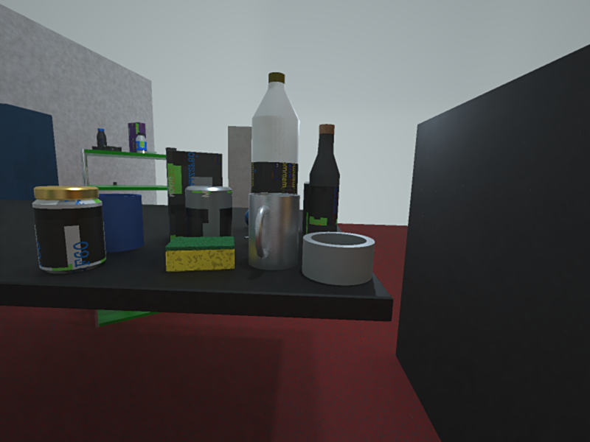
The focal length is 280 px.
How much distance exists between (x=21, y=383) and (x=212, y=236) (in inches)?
47.75

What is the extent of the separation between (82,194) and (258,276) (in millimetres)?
245

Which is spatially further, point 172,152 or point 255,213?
point 172,152

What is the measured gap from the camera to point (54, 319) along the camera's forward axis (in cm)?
147.1

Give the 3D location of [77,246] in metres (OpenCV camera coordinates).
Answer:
(-0.275, 0.032, 0.348)

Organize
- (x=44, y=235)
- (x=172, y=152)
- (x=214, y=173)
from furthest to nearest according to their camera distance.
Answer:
(x=214, y=173) > (x=172, y=152) > (x=44, y=235)

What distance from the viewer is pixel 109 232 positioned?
0.445 metres

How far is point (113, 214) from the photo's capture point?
0.444 metres

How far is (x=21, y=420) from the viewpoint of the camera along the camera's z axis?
87.2 centimetres

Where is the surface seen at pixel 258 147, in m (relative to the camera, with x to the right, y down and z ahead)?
(-0.064, -0.129, 0.485)

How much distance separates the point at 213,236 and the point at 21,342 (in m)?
1.497

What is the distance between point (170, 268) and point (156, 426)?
81.2cm

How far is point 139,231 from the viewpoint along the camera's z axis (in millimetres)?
482

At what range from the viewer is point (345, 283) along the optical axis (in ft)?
1.116

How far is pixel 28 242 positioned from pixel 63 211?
0.838 ft

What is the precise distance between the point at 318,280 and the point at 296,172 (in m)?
0.230

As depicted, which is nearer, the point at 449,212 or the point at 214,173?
the point at 214,173

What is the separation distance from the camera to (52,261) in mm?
341

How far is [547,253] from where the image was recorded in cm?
50.4

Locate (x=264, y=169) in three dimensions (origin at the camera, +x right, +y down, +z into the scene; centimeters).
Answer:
(-5.4, -9.1, 48.4)

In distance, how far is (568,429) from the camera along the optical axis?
455 mm

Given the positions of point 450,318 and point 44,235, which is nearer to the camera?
point 44,235

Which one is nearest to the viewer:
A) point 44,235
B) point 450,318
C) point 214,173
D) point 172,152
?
point 44,235
